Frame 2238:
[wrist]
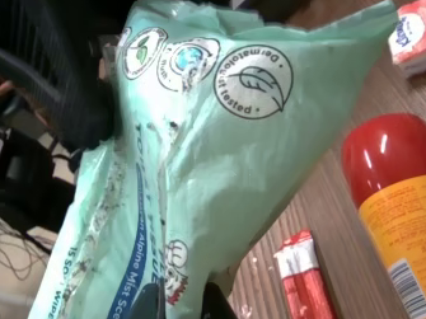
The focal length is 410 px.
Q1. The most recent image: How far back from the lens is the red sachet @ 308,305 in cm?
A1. Around 28.9 cm.

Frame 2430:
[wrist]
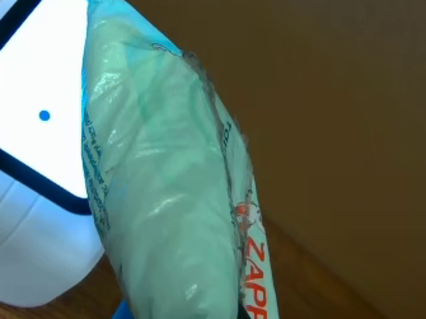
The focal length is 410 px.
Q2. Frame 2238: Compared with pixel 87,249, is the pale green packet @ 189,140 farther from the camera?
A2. Nope

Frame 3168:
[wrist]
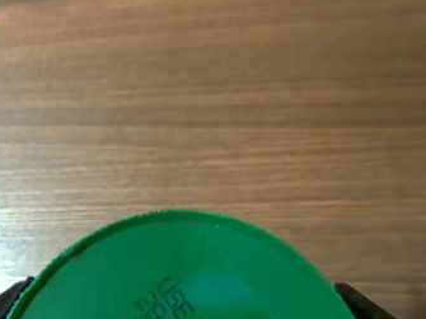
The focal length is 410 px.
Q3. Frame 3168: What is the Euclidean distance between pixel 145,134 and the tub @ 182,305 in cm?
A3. About 20.4 cm.

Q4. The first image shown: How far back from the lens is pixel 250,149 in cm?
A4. Around 7.5 cm.

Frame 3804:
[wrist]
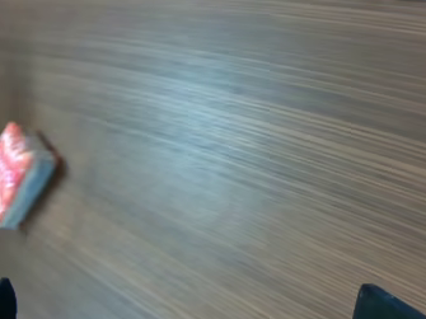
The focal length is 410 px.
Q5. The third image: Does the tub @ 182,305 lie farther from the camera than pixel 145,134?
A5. Nope

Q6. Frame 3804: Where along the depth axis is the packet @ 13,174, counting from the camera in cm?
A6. About 31.3 cm from the camera.

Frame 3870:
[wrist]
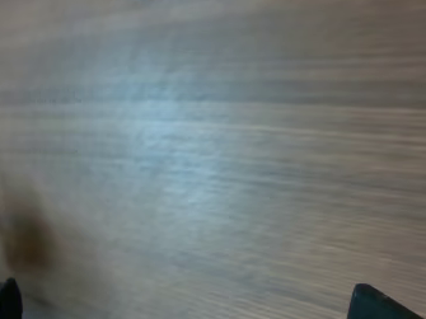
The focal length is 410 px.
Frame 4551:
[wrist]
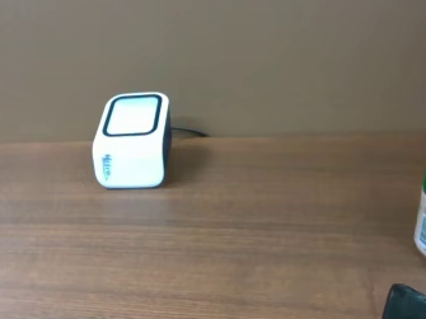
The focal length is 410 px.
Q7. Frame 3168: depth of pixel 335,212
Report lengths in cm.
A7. The depth is 24.0 cm.

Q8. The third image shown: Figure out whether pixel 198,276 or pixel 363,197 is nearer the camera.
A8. The closer one is pixel 198,276.

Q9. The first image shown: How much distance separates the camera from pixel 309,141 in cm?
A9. It's roughly 7.7 cm from the lens.

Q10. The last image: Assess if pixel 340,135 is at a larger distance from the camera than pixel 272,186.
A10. Yep

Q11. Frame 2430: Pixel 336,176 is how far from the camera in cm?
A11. Roughly 30.5 cm.

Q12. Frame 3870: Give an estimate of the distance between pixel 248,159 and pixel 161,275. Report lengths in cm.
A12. roughly 9.2 cm

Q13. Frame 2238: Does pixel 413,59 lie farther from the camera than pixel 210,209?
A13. Yep

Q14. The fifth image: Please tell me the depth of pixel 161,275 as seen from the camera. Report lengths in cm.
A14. Depth: 25.5 cm.

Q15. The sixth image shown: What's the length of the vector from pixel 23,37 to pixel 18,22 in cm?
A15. ~2.3 cm

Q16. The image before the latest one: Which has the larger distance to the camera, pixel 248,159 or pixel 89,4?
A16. My answer is pixel 89,4.

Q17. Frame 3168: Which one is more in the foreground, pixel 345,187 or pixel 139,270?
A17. Pixel 139,270, I think.

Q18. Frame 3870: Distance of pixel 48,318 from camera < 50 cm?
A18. Yep

